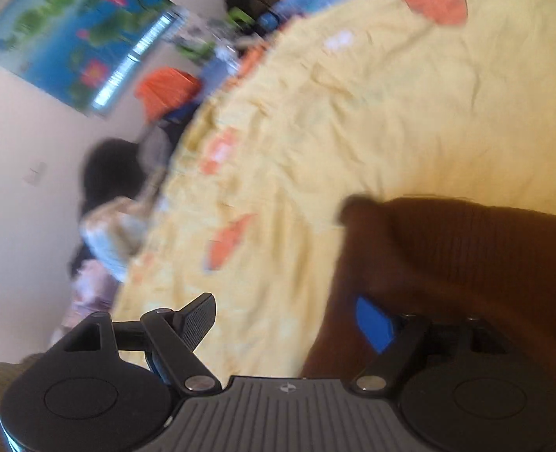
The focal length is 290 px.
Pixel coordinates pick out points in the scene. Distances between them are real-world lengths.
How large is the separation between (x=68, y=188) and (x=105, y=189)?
4.242ft

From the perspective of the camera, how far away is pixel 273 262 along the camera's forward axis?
25.1 cm

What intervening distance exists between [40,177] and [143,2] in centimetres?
157.6

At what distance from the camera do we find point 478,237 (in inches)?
4.69

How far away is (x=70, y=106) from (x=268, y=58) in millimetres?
1854

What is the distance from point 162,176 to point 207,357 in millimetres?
563

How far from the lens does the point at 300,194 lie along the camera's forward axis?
0.261 m

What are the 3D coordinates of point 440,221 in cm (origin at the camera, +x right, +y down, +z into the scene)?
(7.8, -0.2, 12.4)

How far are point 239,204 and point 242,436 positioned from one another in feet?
1.008

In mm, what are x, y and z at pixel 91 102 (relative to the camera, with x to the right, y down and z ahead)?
(-1351, -887, 1643)

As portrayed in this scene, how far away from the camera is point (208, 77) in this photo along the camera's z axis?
107.8cm

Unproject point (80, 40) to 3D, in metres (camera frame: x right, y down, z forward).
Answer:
(-1.494, -1.385, 1.463)

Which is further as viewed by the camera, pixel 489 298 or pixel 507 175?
pixel 507 175

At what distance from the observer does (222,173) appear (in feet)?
1.379

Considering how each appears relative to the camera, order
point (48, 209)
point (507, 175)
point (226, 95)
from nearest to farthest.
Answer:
point (507, 175)
point (226, 95)
point (48, 209)

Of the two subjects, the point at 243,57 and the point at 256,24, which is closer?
the point at 243,57

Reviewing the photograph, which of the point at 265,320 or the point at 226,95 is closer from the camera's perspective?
the point at 265,320

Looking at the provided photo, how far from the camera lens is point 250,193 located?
32.9 cm

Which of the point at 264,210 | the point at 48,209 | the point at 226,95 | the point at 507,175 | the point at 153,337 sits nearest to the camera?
the point at 153,337

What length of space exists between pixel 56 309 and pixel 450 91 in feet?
7.846

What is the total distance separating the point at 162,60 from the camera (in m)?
1.879

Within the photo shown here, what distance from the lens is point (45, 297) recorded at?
1564 millimetres

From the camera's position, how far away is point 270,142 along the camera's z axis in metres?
0.344
